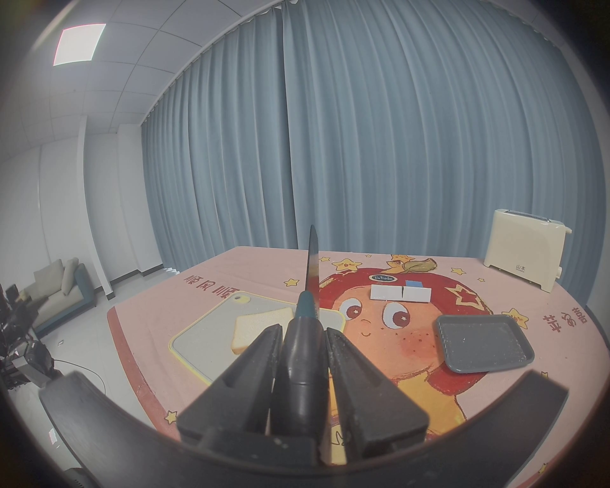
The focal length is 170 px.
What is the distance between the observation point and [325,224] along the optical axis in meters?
1.065

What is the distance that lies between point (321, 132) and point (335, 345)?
1088 millimetres

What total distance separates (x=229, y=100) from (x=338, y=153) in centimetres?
107.4

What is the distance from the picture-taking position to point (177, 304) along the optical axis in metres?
0.322

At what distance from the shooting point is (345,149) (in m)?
0.915

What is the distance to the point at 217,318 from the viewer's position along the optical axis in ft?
0.907

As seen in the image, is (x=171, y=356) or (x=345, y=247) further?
(x=345, y=247)

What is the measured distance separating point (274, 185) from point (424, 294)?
109.6 centimetres

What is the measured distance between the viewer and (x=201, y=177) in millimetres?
1455

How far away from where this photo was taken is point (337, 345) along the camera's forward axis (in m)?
0.070

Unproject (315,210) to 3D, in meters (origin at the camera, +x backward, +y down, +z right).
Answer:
(-1.089, -0.219, 0.064)

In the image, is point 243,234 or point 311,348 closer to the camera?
point 311,348

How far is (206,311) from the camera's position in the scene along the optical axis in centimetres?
29.8

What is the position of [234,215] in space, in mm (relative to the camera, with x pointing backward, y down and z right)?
(-1412, -253, -635)

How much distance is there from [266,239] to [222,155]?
835 mm

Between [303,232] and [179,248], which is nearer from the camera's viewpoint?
[303,232]

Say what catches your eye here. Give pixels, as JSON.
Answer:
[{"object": "grey tray", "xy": [483, 343]}]

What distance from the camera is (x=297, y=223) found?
1.105 m
